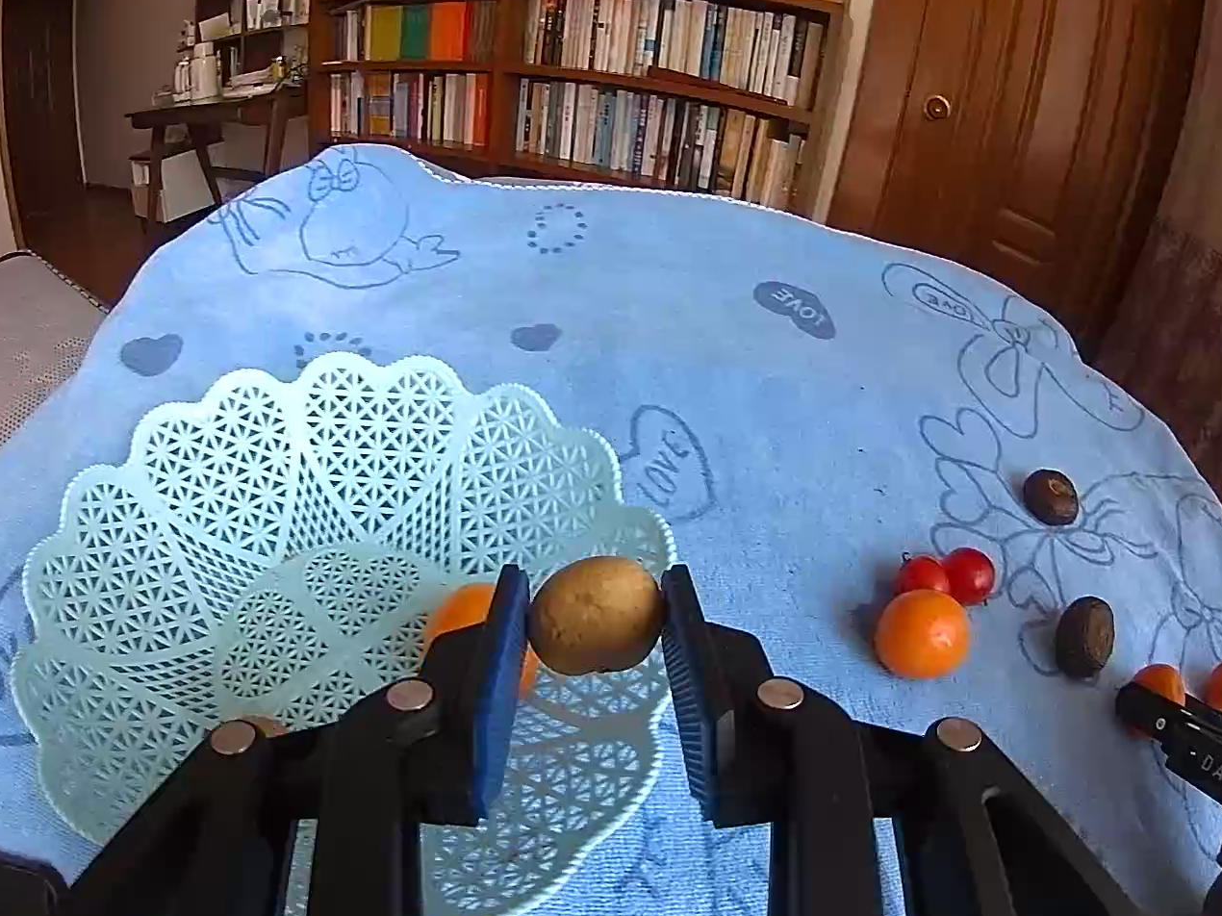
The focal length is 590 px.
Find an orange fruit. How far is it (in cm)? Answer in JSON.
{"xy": [925, 632], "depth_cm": 19.0}
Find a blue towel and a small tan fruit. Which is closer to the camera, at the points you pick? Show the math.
Blue towel: at (824, 407), depth ≈ 34.1 cm
Small tan fruit: at (598, 611), depth ≈ 10.9 cm
Compare the depths: 10.9 < 34.1
Answer: small tan fruit
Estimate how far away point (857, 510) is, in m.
0.279
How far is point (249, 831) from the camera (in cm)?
4.9
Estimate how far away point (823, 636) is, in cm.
21.9
